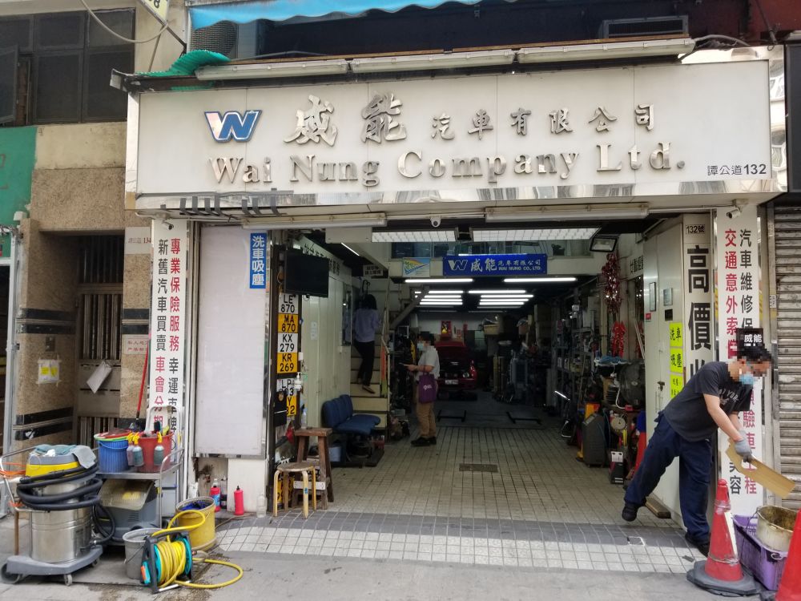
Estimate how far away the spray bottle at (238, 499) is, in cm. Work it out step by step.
Opposite edges: (238, 486), (239, 516)
True size ≈ 26.3 cm
Size in the image = sqrt((239 - 238)^2 + (516 - 486)^2) = 30 px
Focal length ≈ 600 px
Depth = focal length * true size / size in the image = 600 * 26.3 / 30 = 526.0 cm
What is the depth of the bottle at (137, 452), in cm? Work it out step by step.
Opposite edges: (134, 432), (136, 468)
True size ≈ 28.9 cm
Size in the image = sqrt((136 - 134)^2 + (468 - 432)^2) = 36 px
Depth = focal length * true size / size in the image = 600 * 28.9 / 36 = 481.7 cm
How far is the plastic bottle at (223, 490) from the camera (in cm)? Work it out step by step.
Opposite edges: (222, 476), (222, 508)
True size ≈ 28.9 cm
Size in the image = 508 - 476 = 32 px
Depth = focal length * true size / size in the image = 600 * 28.9 / 32 = 541.9 cm
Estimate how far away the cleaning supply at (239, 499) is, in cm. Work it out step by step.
Opposite edges: (238, 486), (239, 516)
True size ≈ 26.3 cm
Size in the image = sqrt((239 - 238)^2 + (516 - 486)^2) = 30 px
Depth = focal length * true size / size in the image = 600 * 26.3 / 30 = 526.0 cm
